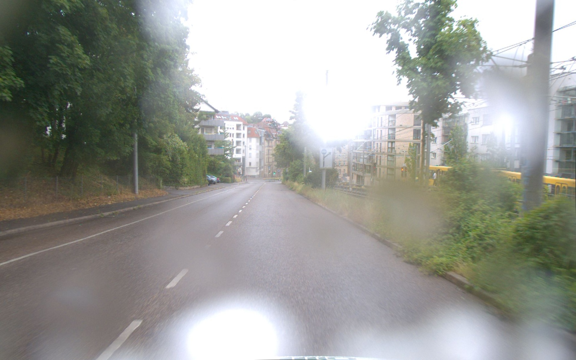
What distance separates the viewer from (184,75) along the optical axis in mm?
34183

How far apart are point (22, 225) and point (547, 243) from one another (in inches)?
547

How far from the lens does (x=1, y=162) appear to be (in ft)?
67.0

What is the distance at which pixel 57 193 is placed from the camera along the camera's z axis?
2074 cm

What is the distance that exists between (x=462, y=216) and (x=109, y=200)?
1963 cm

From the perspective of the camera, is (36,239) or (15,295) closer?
(15,295)

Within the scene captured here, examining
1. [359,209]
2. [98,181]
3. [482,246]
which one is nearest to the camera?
[482,246]

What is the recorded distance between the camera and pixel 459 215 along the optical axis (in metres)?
9.48

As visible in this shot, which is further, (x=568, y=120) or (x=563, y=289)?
(x=568, y=120)

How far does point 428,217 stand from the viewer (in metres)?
10.7

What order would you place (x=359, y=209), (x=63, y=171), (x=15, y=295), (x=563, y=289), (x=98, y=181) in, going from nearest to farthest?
1. (x=563, y=289)
2. (x=15, y=295)
3. (x=359, y=209)
4. (x=63, y=171)
5. (x=98, y=181)

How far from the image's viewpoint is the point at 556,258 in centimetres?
605

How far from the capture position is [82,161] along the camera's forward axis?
23.6 m

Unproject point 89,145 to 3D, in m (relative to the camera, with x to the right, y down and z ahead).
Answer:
(-9.82, -1.45, 23.38)

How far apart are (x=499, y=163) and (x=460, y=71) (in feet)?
8.69

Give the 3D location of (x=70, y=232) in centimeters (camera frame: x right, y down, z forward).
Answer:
(-610, 145, 1328)

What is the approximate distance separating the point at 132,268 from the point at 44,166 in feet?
61.6

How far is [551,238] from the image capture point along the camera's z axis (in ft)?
20.0

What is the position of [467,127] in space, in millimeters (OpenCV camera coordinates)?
(26981, -7266, 74906)

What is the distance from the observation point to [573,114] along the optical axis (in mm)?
48396

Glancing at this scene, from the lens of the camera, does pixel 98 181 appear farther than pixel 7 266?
Yes

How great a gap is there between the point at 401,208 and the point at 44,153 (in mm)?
18702

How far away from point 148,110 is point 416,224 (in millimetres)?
14421
